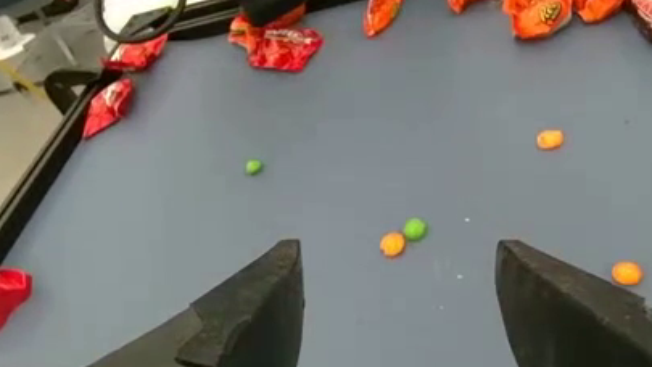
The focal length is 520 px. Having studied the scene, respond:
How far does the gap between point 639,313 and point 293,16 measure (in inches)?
22.32

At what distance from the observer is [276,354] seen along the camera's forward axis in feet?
0.27

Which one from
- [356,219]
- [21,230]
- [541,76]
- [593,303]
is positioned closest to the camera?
[593,303]

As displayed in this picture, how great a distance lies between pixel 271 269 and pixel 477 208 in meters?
0.27

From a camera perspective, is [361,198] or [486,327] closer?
[486,327]

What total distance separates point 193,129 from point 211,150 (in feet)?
0.16

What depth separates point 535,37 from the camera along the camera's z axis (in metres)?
0.44

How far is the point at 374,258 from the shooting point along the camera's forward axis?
334 mm

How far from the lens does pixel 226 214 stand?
0.41m

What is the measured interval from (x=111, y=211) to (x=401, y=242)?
0.871ft

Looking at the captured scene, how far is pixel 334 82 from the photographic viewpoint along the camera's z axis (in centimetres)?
49.0

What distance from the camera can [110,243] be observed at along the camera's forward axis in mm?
429

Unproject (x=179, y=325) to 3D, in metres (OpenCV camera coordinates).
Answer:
(-0.019, 0.019, 0.070)

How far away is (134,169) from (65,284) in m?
0.12

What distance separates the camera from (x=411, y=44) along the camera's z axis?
497 millimetres

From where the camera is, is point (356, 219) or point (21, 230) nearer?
point (356, 219)

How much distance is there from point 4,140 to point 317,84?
2723 mm

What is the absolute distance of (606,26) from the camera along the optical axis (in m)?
0.42

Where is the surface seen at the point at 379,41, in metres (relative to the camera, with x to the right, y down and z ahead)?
(0.054, -0.143, 0.520)

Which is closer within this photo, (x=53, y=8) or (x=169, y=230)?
(x=169, y=230)

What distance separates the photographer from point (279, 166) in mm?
430

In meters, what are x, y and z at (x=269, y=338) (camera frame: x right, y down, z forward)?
(-0.008, 0.023, 0.078)

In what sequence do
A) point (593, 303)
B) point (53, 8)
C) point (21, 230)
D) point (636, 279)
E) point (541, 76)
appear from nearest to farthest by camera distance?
point (593, 303), point (636, 279), point (541, 76), point (21, 230), point (53, 8)
